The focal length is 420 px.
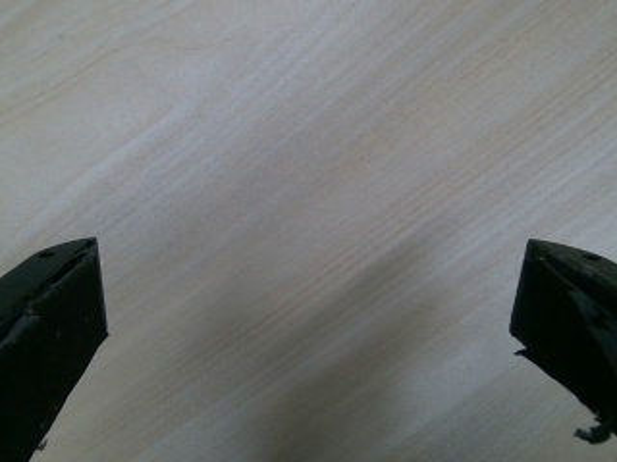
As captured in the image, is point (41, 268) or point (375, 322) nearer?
point (41, 268)

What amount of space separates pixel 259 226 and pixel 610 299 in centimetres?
8.6

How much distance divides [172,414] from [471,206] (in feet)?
0.361

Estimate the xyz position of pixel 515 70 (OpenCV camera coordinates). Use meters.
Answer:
(0.062, -0.049, 0.132)

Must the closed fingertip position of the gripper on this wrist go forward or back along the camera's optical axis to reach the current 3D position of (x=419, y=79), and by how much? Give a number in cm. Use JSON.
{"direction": "forward", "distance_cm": 1.8}

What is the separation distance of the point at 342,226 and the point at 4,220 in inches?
4.29

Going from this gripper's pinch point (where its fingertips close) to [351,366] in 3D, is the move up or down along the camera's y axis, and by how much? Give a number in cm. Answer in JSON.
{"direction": "down", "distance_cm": 3.3}

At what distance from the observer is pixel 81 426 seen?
123 millimetres

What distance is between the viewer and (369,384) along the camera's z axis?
126mm

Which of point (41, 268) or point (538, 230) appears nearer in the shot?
point (41, 268)

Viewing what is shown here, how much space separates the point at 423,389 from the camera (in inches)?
4.94

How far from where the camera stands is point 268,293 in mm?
127

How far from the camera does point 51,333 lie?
0.067 metres

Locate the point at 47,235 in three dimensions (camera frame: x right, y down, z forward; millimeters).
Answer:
(-84, 2, 127)

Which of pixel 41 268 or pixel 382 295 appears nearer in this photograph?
pixel 41 268

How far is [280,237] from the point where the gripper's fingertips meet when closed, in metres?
0.017

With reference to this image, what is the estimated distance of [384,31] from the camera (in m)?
0.133

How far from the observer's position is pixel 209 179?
5.08 inches

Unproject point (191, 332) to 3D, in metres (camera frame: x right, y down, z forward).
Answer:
(-0.036, 0.031, 0.126)

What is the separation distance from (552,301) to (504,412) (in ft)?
0.203

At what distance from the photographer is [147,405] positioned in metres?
0.124

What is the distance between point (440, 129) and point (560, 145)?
0.115 ft

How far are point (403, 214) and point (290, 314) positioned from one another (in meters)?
0.046

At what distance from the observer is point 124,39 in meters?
0.132

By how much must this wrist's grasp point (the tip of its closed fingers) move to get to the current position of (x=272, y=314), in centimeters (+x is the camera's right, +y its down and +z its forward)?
(-1.0, 1.8, 1.3)
